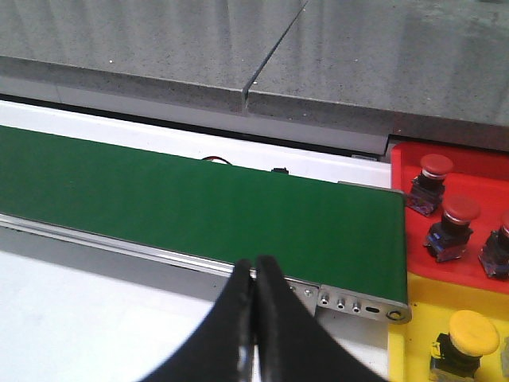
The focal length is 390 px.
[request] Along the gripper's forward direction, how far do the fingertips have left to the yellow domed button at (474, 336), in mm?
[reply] About 153 mm along the axis.
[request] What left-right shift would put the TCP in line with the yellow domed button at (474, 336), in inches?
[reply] 6.8 in right, roughly.
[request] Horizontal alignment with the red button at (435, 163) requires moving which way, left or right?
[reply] Right, that's it.
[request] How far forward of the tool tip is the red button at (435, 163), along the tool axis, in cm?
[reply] 36.3 cm along the approach axis.
